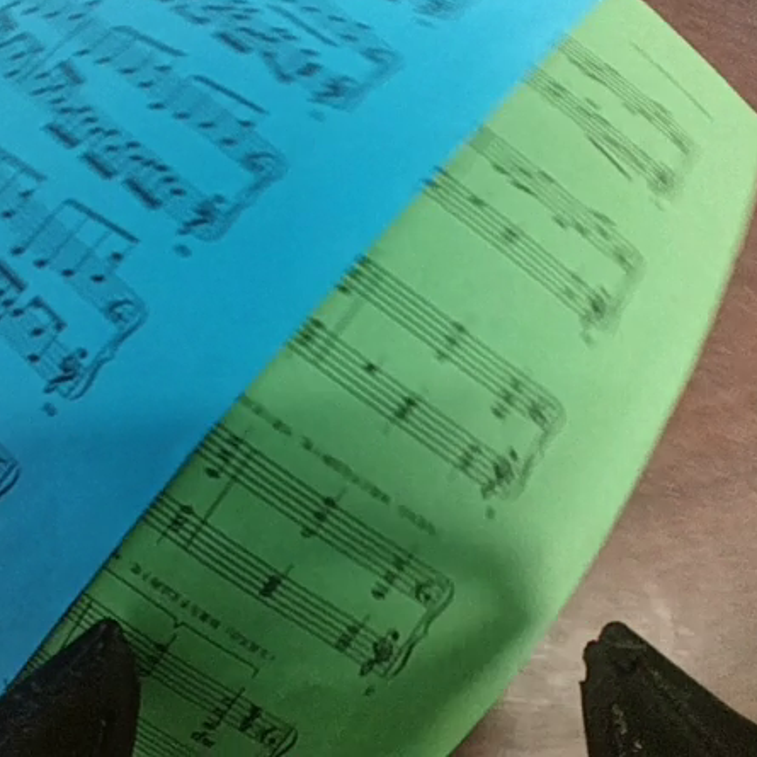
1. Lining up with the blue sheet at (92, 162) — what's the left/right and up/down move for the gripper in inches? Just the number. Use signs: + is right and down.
(-2.1, -3.2)
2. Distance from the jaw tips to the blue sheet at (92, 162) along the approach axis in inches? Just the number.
1.8
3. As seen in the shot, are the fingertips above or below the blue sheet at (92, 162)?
below
